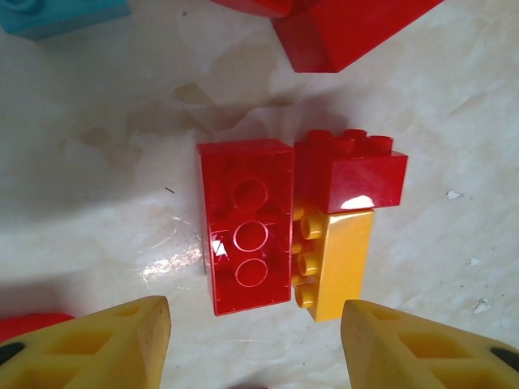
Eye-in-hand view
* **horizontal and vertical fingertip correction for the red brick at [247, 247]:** left 0.3 centimeters; up 0.3 centimeters
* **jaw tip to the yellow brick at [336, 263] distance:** 4.1 centimeters
